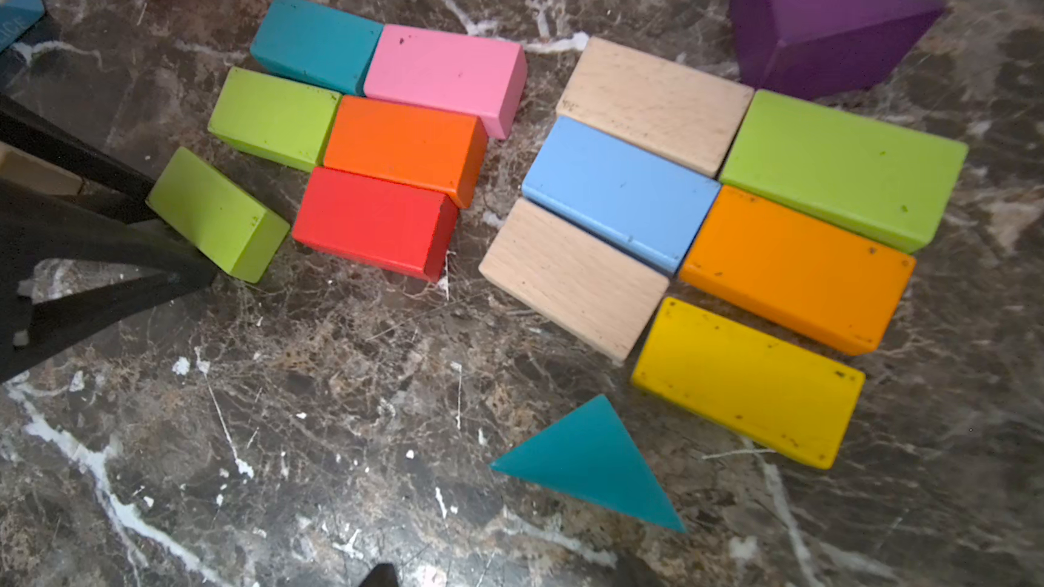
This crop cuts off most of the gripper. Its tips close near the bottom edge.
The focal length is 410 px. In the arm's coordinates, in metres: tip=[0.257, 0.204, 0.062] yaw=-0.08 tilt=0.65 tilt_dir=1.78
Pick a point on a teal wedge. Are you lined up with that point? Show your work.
Teal wedge: at (590, 469)
Where the gripper would land if lowered vertically: (541, 525)
Error right in the picture ≈ 0.018 m
Error up in the picture ≈ 0.023 m
Picture right, in the arm's axes = (cos(yaw), sin(yaw)) = (cos(-0.08), sin(-0.08)) = (0.997, -0.080)
Picture up, in the arm's axes = (-sin(yaw), cos(yaw)) = (0.080, 0.997)
Move = error right × picture right + error up × picture up = 0.018 × (0.997, -0.080) + 0.023 × (0.080, 0.997) = (0.020, 0.021) m
Goal = tip + move = (0.257, 0.204) + (0.020, 0.021) = (0.277, 0.225) m
Distance to move = √(0.020² + 0.021²) = 0.029 m
Lined up (within 0.02 m)? 0.029 ≥ 0.02, so no
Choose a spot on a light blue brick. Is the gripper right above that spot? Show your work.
Light blue brick: at (621, 190)
Where the gripper would land if lowered vertically: (541, 525)
Error right in the picture ≈ 0.030 m
Error up in the picture ≈ 0.107 m
Picture right, in the arm's axes = (cos(yaw), sin(yaw)) = (cos(-0.08), sin(-0.08)) = (0.997, -0.080)
Picture up, in the arm's axes = (-sin(yaw), cos(yaw)) = (0.080, 0.997)
Move = error right × picture right + error up × picture up = 0.030 × (0.997, -0.080) + 0.107 × (0.080, 0.997) = (0.038, 0.104) m
Goal = tip + move = (0.257, 0.204) + (0.038, 0.104) = (0.295, 0.308) m
Distance to move = √(0.038² + 0.104²) = 0.111 m
Lined up (within 0.02 m)? 0.111 ≥ 0.02, so no
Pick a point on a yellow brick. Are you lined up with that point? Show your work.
Yellow brick: at (748, 378)
Where the gripper would land if lowered vertically: (541, 525)
Error right in the picture ≈ 0.065 m
Error up in the picture ≈ 0.047 m
Picture right, in the arm's axes = (cos(yaw), sin(yaw)) = (cos(-0.08), sin(-0.08)) = (0.997, -0.080)
Picture up, in the arm's axes = (-sin(yaw), cos(yaw)) = (0.080, 0.997)
Move = error right × picture right + error up × picture up = 0.065 × (0.997, -0.080) + 0.047 × (0.080, 0.997) = (0.069, 0.042) m
Goal = tip + move = (0.257, 0.204) + (0.069, 0.042) = (0.326, 0.246) m
Distance to move = √(0.069² + 0.042²) = 0.081 m
Lined up (within 0.02 m)? 0.081 ≥ 0.02, so no
